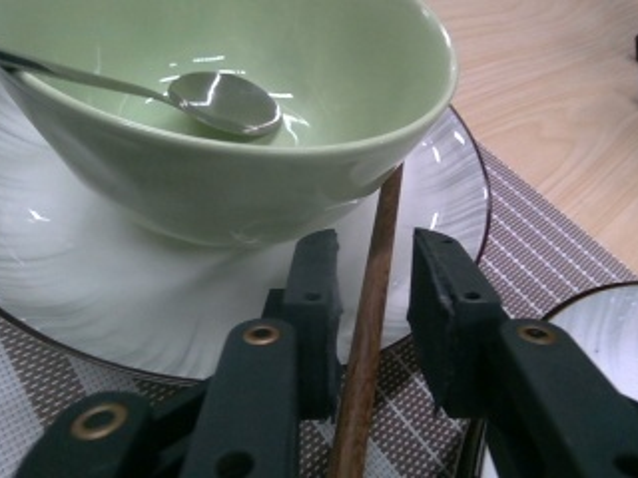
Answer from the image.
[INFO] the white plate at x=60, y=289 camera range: 123 millimeters
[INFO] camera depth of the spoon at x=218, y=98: 163 millimeters
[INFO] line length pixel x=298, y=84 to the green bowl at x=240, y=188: 102 millimeters
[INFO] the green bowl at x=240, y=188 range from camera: 91 millimeters
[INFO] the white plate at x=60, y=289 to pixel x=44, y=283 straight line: 4 millimeters
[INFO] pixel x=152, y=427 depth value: 59 millimeters
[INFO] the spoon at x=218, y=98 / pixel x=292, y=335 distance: 120 millimeters
